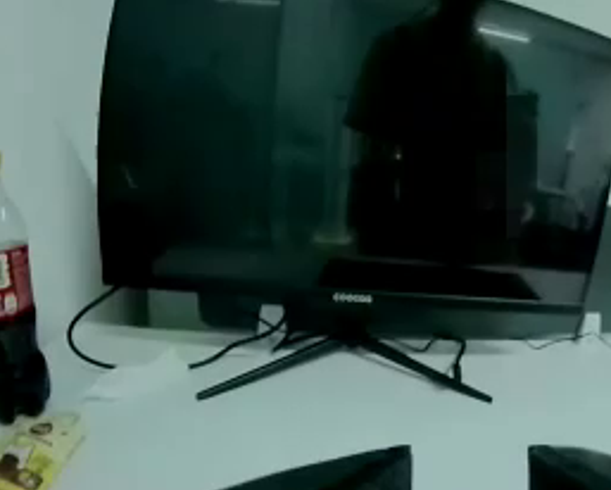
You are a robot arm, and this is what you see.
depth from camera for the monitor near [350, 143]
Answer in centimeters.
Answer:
It's about 37.7 centimeters away.
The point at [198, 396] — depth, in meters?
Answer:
Estimated at 0.399 meters.
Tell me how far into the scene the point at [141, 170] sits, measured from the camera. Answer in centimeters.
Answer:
Approximately 42.6 centimeters.
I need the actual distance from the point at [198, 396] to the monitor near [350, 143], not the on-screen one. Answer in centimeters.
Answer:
Just about 31.3 centimeters.
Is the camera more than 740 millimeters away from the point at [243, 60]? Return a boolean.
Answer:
false
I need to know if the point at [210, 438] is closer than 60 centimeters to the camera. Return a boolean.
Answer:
true
